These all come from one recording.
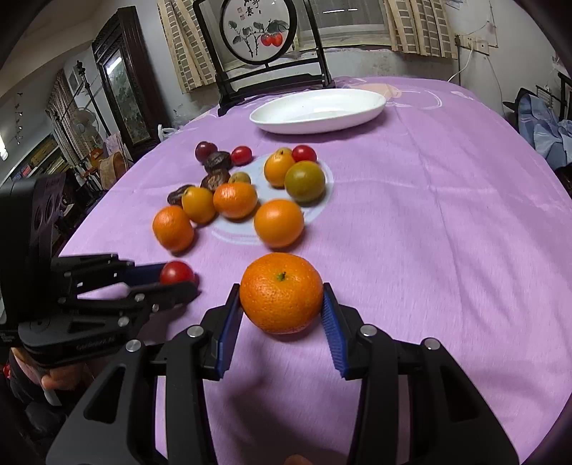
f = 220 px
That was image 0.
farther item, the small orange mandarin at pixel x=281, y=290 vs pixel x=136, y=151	pixel x=136, y=151
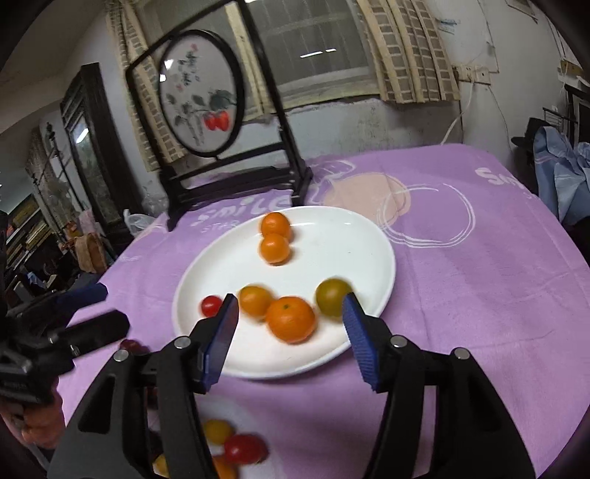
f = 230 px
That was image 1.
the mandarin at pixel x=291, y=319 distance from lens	175 mm
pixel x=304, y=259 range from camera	281 mm
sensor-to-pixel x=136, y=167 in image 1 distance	1260 mm
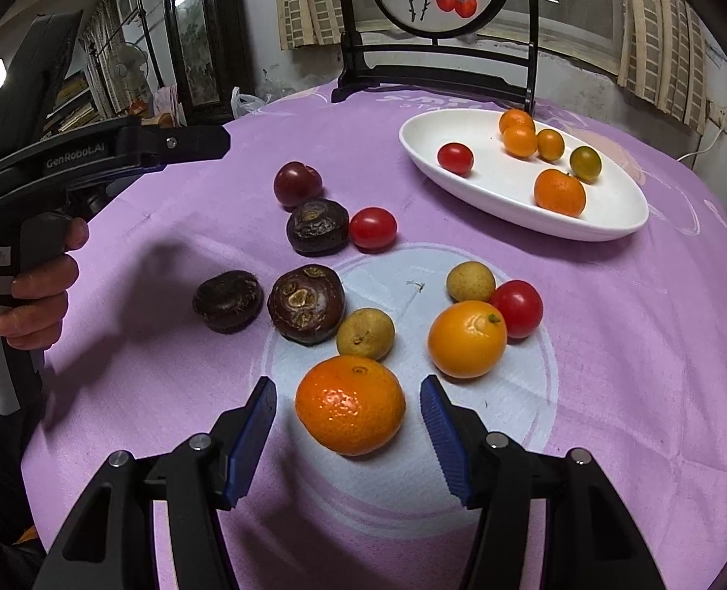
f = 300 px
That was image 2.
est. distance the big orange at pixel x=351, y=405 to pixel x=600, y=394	129 mm
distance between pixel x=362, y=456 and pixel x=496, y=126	375 mm
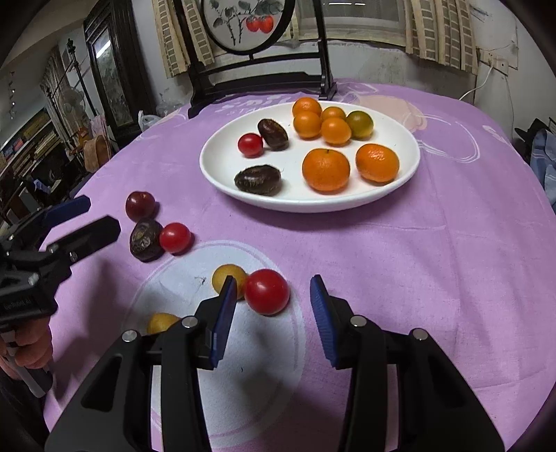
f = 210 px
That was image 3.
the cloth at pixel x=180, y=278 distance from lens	165 mm
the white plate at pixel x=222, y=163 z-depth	241 mm
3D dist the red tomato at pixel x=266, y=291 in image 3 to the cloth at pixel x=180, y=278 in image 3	87 mm
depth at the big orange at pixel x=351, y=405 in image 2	100 mm
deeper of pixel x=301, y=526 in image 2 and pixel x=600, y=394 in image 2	pixel x=600, y=394 in image 2
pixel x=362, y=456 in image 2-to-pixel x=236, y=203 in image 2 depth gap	139 mm
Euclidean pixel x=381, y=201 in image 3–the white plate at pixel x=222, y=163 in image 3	179 mm
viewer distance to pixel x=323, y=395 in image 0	88 mm
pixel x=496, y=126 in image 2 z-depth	305 mm
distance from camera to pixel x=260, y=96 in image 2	1289 mm
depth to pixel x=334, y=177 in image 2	263 mm
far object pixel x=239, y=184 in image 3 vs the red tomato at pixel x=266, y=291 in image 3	pixel x=239, y=184 in image 3
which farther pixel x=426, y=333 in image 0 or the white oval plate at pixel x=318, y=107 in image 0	the white oval plate at pixel x=318, y=107 in image 0
